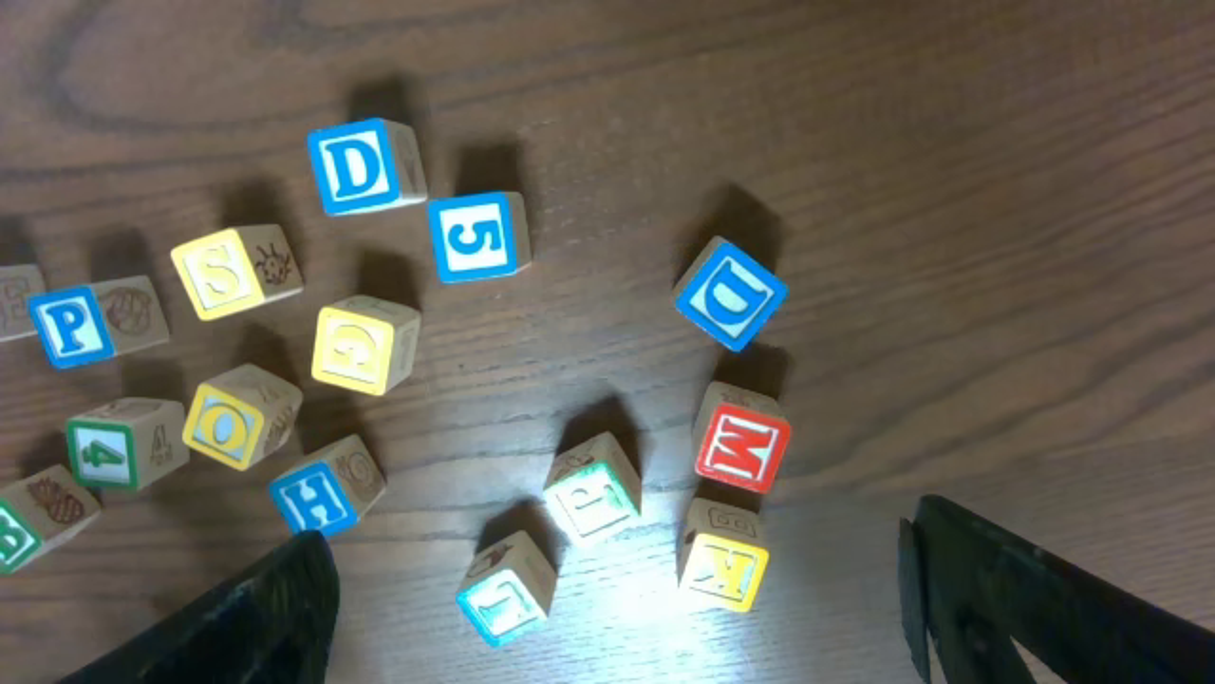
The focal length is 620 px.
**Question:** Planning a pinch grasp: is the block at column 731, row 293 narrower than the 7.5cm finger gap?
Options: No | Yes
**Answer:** Yes

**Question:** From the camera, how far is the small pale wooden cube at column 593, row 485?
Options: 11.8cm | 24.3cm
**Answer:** 24.3cm

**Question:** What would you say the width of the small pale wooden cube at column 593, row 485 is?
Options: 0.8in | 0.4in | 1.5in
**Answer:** 1.5in

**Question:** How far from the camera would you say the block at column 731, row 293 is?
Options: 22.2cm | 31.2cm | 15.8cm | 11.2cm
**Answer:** 22.2cm

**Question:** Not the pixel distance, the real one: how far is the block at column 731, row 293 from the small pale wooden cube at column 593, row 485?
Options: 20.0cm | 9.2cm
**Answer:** 9.2cm

